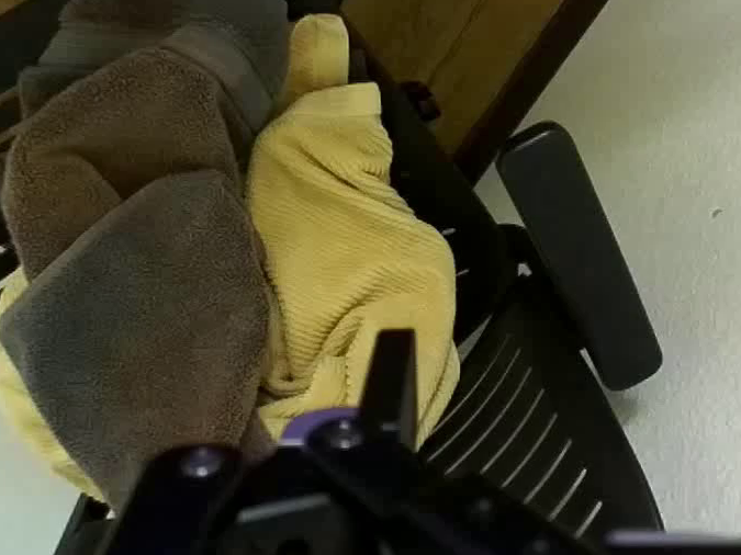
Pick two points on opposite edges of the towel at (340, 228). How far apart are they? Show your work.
Actual span ≈ 13.6 cm
Opposite edges: (259, 233), (426, 224)
Apparent span = √((426 - 259)² + (233 - 224)²) = 167 px
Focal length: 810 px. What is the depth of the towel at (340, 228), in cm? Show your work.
Distance from the camera = focal length · actual span / apparent span = 810 · 13.6 / 167 = 66.0 cm
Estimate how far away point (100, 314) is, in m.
0.605
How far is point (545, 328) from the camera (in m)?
0.651
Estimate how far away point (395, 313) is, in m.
0.664
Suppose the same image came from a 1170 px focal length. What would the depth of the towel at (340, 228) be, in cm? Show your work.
Distance from the camera = focal length · actual span / apparent span = 1170 · 13.6 / 167 = 95.3 cm
